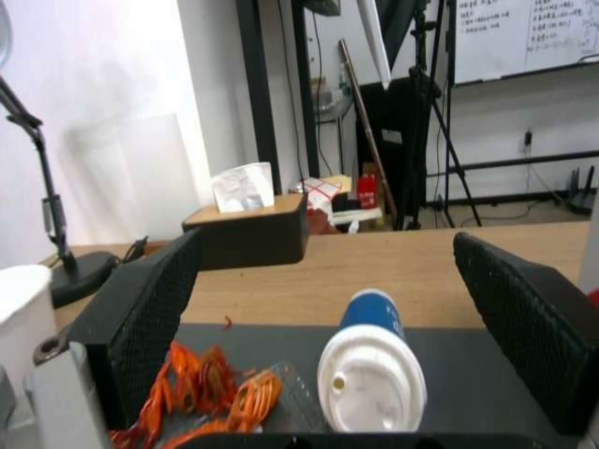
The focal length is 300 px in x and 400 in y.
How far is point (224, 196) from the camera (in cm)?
60.8
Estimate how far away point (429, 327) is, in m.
0.377
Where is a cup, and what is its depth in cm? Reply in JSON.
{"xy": [372, 367], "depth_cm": 24.1}
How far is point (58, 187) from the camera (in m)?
0.776
